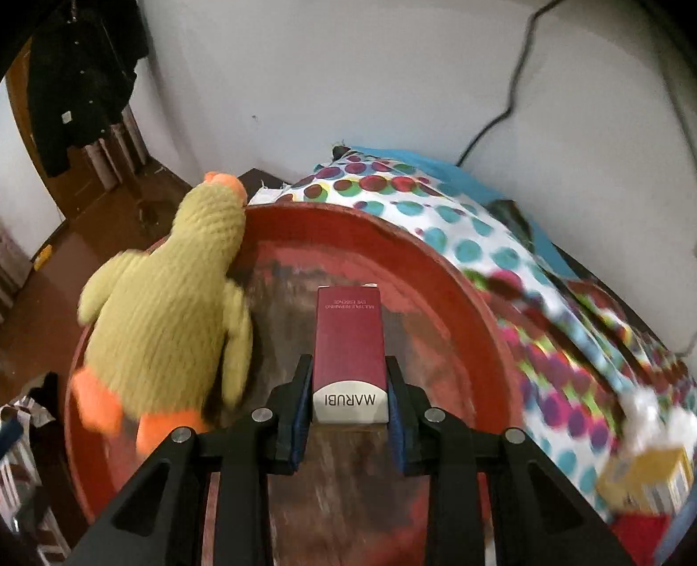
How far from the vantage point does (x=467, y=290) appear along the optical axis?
0.160 m

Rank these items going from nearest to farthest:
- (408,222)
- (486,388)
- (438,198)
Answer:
(486,388)
(408,222)
(438,198)

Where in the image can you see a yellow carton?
(645, 475)

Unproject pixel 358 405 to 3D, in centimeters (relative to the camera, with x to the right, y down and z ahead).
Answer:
(0.4, 4.5, 9.3)

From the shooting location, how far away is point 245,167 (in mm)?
668

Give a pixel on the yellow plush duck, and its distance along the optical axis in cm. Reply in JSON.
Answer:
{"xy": [172, 313], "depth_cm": 13.2}

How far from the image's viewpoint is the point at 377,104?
11.69 inches

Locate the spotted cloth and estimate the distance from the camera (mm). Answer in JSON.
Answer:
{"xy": [473, 250], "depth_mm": 211}

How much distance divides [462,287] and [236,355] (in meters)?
0.149

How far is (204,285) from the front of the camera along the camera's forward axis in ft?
0.508

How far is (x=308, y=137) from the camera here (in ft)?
1.403

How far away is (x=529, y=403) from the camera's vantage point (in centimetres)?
13.7

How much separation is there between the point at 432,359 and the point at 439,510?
0.138 meters

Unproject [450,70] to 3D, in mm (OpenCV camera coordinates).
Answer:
(105, -223, 205)

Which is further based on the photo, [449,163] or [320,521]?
[449,163]

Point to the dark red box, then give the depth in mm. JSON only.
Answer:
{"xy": [349, 347], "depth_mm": 106}

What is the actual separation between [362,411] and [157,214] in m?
1.482

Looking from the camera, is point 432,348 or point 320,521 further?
point 432,348

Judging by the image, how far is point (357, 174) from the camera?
10.29 inches

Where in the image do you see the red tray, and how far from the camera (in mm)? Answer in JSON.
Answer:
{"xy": [437, 276], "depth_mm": 176}

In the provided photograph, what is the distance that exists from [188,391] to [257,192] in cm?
49.1

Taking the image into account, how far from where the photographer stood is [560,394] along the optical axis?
5.87 inches
